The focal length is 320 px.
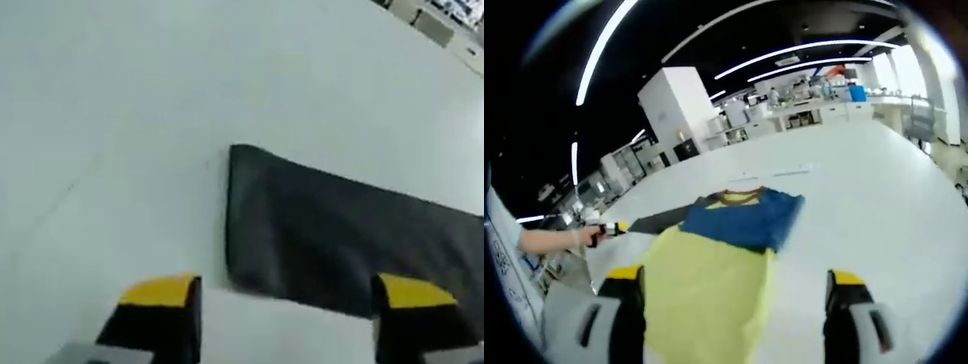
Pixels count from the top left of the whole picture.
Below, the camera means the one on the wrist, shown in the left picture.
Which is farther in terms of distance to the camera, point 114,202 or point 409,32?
point 409,32

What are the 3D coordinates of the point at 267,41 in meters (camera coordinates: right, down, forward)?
(0.027, -0.160, 0.337)

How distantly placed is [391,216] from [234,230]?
11.8 centimetres

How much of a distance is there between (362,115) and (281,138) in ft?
0.37

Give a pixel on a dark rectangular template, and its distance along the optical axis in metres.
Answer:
(377, 245), 0.186 metres

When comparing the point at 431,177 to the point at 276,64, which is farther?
the point at 276,64

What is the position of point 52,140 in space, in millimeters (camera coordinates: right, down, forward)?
(-115, -21, 164)

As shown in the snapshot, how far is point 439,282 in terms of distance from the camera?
0.594 feet

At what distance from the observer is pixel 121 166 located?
0.17 meters

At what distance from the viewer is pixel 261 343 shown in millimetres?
133

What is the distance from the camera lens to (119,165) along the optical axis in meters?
0.17

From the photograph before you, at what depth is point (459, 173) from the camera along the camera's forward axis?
28.9 centimetres

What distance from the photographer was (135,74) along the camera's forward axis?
0.23m

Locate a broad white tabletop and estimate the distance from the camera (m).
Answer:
[17, 94], 0.173 m

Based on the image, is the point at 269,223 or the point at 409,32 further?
the point at 409,32

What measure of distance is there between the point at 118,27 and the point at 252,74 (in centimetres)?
14.3

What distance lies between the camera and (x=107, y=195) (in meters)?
0.16

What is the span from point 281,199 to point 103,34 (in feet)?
0.73

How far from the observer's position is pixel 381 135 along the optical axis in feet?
0.94
